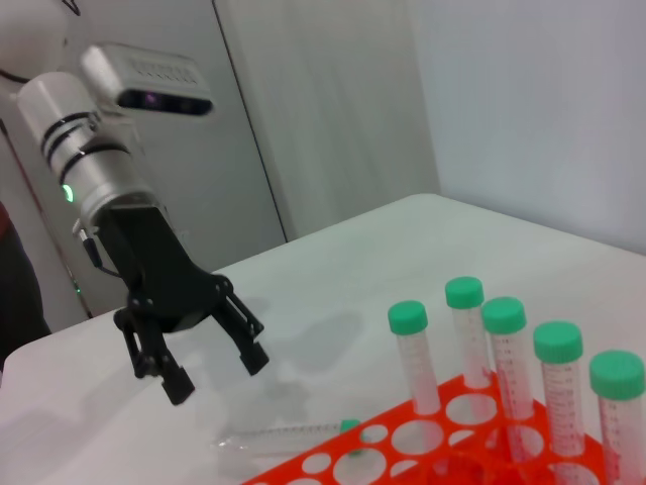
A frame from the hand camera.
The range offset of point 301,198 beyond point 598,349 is 64.5 inches.
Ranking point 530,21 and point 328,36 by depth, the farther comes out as point 328,36.
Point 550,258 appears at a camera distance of 25.8 inches.
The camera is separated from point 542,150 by 27.8 inches.
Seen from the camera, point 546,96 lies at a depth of 26.4 inches.
